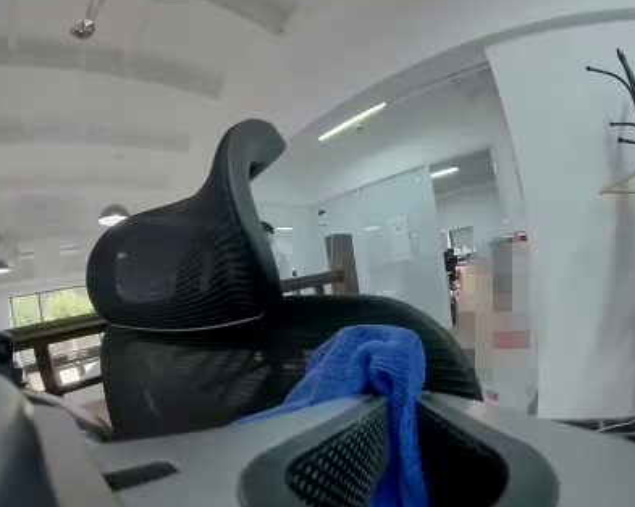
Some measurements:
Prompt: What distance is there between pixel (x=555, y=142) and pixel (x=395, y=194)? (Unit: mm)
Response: 2820 mm

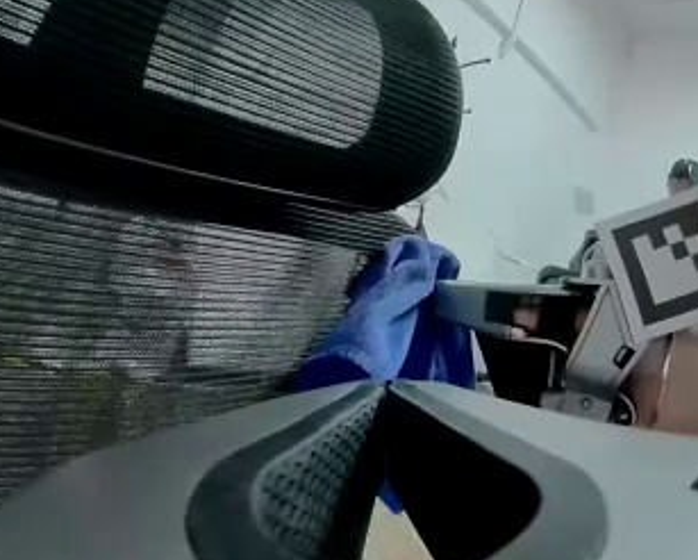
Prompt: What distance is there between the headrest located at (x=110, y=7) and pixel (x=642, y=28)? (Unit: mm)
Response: 3520 mm

